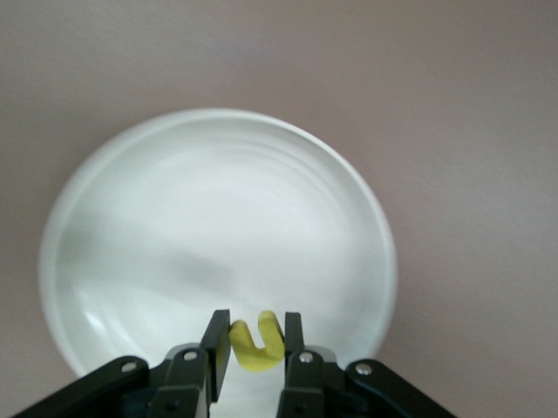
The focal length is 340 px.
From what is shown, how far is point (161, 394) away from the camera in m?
0.093

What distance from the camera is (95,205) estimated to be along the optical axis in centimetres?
19.0

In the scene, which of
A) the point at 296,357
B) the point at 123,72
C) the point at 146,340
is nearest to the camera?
the point at 296,357

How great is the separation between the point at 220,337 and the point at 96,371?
0.044m

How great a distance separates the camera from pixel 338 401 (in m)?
0.106

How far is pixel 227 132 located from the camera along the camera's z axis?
0.190 meters

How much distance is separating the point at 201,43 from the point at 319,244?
14.0 cm

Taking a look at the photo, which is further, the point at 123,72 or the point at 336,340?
the point at 336,340

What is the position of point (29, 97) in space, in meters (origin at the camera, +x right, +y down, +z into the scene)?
(-0.145, -0.065, 0.193)

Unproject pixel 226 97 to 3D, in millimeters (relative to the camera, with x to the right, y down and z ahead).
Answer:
(-33, -67, 201)

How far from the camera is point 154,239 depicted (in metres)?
0.206

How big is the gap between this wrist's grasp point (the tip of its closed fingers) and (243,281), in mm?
55

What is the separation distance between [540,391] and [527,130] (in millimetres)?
195

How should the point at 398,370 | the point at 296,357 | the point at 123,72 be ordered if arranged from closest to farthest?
the point at 296,357, the point at 123,72, the point at 398,370

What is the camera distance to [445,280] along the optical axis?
23.2 centimetres

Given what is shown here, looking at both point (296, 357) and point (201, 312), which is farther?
point (201, 312)

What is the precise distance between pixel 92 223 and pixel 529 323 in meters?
0.303

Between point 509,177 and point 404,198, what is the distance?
0.074m

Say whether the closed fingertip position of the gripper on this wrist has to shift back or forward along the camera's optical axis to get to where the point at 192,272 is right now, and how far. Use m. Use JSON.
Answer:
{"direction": "forward", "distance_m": 0.048}

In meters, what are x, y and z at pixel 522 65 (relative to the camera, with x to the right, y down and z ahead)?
(0.154, -0.092, 0.213)

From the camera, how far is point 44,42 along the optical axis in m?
0.189

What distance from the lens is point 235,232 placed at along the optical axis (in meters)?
0.210

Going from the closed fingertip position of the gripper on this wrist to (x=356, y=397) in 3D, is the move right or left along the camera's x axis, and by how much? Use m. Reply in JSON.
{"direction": "right", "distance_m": 0.034}

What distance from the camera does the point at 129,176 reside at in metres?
0.192

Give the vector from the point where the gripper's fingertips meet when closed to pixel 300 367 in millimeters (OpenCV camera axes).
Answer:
(17, -7, -51)

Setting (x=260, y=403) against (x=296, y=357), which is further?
(x=260, y=403)

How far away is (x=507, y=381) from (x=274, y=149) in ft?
0.799
